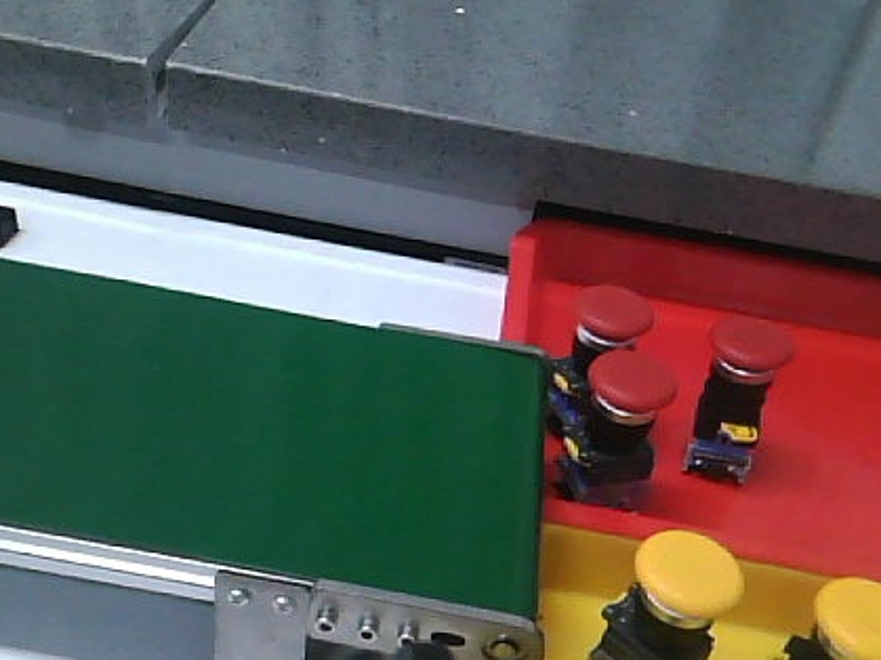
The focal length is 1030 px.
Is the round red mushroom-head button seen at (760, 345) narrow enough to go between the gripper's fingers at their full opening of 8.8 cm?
Yes

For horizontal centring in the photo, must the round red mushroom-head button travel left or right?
Left

